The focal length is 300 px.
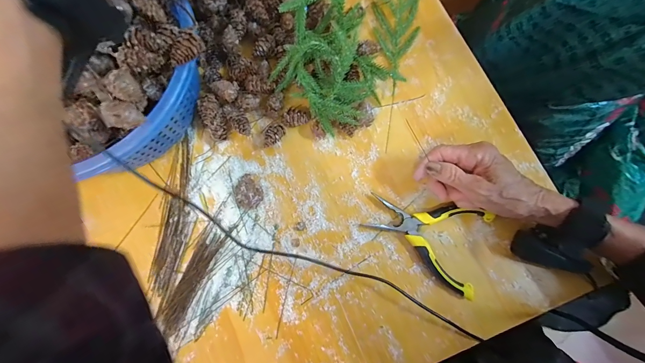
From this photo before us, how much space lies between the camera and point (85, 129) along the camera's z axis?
28.5 centimetres

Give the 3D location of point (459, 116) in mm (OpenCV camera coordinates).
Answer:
(181, -86, 396)

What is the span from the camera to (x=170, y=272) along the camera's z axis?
1.190 ft

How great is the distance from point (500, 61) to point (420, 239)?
0.407m

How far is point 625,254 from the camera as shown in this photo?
0.294 meters

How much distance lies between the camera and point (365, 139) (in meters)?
0.390

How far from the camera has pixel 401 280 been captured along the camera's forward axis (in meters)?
0.354

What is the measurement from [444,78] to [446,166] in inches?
5.92

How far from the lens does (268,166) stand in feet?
1.265

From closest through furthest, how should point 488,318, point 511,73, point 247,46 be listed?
point 488,318, point 247,46, point 511,73

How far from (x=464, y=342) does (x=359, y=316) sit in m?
0.120

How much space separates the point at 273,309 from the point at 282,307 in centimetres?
1.1

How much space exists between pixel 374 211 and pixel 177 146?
0.891 feet

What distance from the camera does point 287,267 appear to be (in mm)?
359

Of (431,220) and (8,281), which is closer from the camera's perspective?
(8,281)

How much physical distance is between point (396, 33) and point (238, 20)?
8.33 inches

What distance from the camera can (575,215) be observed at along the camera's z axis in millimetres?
297

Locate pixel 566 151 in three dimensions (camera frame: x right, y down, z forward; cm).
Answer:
(50.8, -6.2, 62.4)

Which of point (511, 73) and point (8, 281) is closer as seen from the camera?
point (8, 281)

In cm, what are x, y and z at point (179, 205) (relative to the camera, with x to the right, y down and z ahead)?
(-18.2, 3.0, 38.2)

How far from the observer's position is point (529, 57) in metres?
0.507

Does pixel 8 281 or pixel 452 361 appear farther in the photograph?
pixel 452 361

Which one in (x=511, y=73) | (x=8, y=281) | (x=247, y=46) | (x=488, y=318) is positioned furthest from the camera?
(x=511, y=73)
